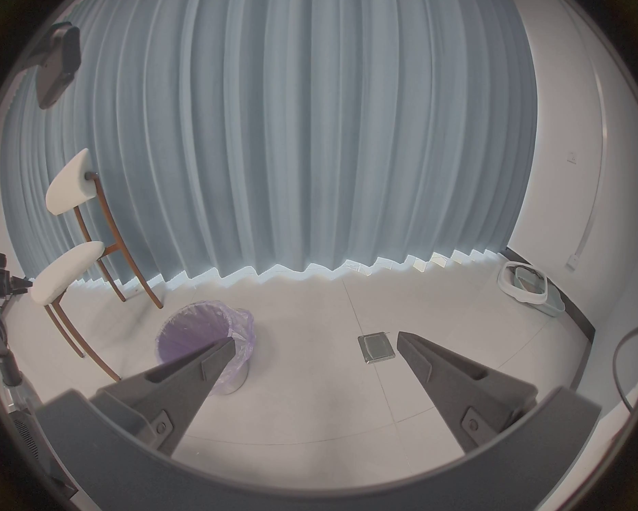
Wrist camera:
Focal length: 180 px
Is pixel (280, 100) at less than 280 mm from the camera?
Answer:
no
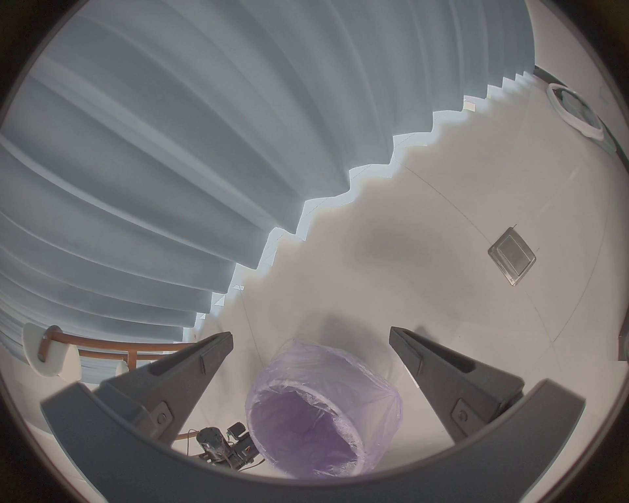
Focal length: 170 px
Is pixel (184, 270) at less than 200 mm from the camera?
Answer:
no
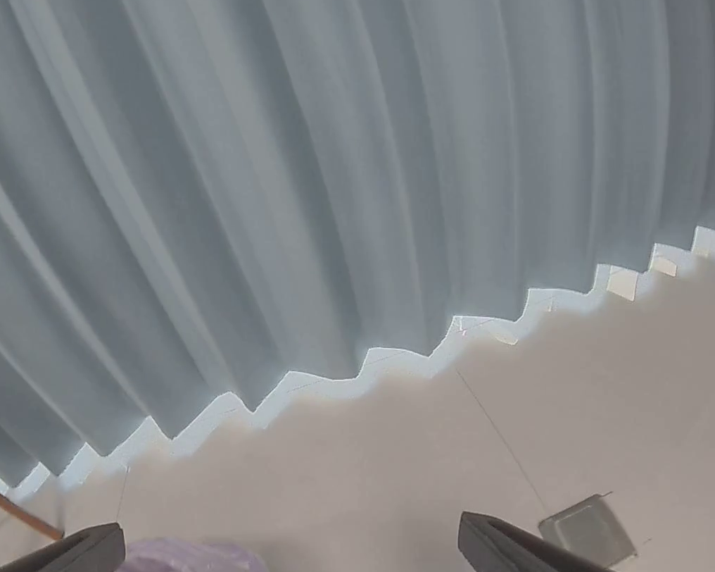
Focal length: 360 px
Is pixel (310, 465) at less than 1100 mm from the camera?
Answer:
yes
